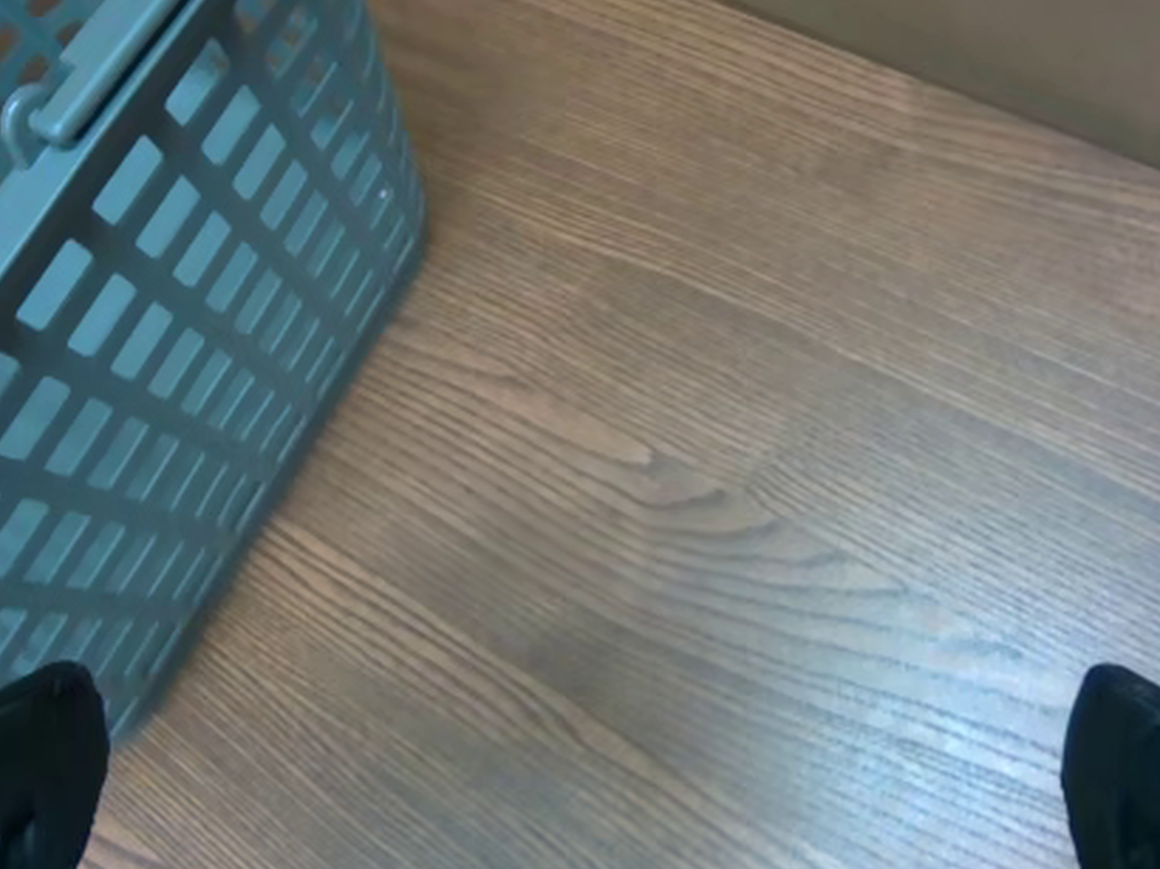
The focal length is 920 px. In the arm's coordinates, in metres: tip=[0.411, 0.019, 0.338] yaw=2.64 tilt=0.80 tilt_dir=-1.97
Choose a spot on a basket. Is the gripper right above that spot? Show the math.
Basket: pixel (41, 188)
Where the gripper would land: (644, 720)
Offset right in the picture ≈ -0.138 m
Offset up in the picture ≈ 0.121 m
Picture right, in the arm's axes = (cos(yaw), sin(yaw)) = (cos(2.64), sin(2.64)) = (-0.877, 0.481)
Picture up, in the arm's axes = (-sin(yaw), cos(yaw)) = (-0.481, -0.877)
Move = offset right × picture right + offset up × picture up = -0.138 × (-0.877, 0.481) + 0.121 × (-0.481, -0.877) = (0.063, -0.172) m
New position = tip + move = (0.411, 0.019) + (0.063, -0.172) = (0.474, -0.153) m
Length of the move = √(0.063² + (-0.172)²) = 0.183 m
Lined up (within 0.02 m)? 0.183 ≥ 0.02, so no
